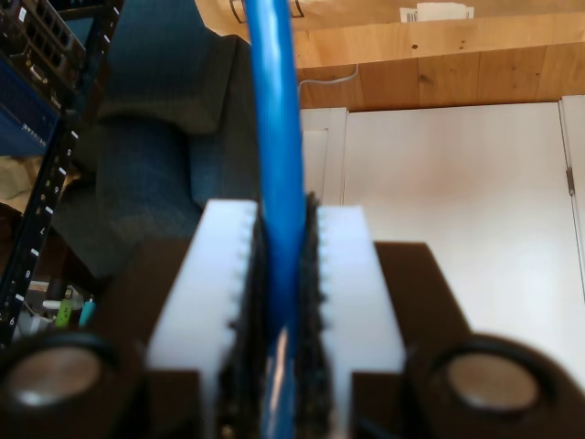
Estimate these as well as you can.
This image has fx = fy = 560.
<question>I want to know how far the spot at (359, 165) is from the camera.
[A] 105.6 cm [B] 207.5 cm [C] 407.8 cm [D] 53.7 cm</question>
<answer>[B]</answer>
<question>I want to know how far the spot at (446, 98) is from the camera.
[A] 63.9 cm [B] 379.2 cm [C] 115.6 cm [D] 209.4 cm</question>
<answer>[D]</answer>
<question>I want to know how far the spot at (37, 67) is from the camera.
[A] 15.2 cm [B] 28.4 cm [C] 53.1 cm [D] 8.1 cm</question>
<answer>[C]</answer>
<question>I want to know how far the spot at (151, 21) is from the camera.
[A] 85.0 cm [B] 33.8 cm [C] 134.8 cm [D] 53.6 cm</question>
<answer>[C]</answer>
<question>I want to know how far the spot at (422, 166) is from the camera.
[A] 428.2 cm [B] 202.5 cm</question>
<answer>[B]</answer>
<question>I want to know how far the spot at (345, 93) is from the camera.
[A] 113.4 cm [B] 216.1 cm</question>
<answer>[B]</answer>
